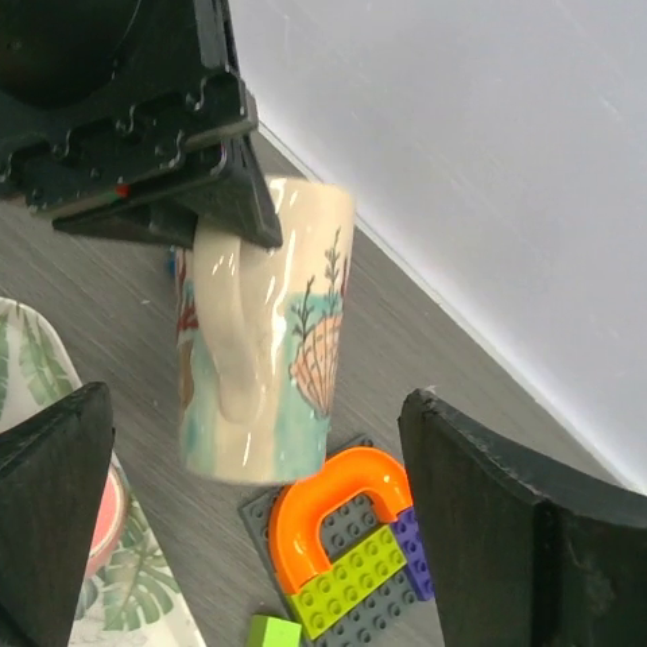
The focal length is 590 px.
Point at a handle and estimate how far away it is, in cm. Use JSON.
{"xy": [216, 263], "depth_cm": 22.1}
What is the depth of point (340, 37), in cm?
46.9
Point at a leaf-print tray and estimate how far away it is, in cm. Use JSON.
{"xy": [132, 612], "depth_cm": 34.8}
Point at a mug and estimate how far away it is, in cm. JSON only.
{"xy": [259, 295], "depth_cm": 23.6}
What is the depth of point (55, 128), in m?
0.15
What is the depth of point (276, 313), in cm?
24.1
